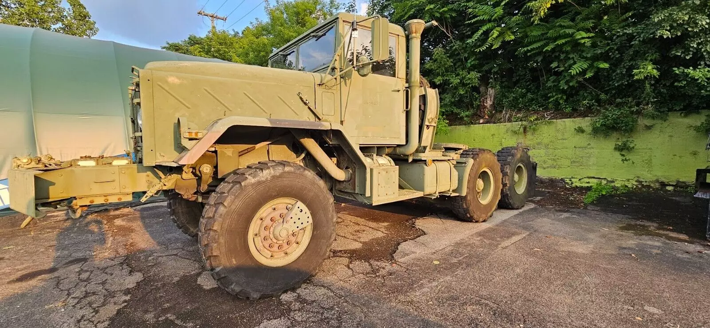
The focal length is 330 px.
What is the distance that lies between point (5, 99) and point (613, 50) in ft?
45.9

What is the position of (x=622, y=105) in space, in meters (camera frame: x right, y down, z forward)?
(6.37, -1.40, 7.93)

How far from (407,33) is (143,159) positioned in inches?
142

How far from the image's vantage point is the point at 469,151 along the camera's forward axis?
18.0 ft

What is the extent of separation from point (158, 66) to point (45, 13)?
763 inches

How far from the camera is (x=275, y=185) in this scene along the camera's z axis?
2787 millimetres

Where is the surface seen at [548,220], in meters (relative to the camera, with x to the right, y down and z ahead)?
(3.15, 0.92, 5.41)

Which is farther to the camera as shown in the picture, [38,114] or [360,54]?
[38,114]

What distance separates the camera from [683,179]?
6879mm

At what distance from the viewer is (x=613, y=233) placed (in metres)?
4.68

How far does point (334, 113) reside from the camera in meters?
3.84

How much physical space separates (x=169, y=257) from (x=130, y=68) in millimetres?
8523

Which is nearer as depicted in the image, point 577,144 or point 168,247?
point 168,247

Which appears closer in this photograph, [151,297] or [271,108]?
[151,297]

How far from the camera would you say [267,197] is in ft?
9.07

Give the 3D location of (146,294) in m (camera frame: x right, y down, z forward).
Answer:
(-1.79, 1.12, 2.86)

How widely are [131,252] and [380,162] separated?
3235mm

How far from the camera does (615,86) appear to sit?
809 cm

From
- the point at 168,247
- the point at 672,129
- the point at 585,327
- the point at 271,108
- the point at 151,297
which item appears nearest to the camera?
the point at 585,327

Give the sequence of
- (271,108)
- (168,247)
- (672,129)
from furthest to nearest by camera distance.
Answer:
(672,129), (168,247), (271,108)

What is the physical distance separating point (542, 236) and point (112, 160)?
5.10m

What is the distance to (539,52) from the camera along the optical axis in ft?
31.0

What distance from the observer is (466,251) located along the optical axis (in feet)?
12.8
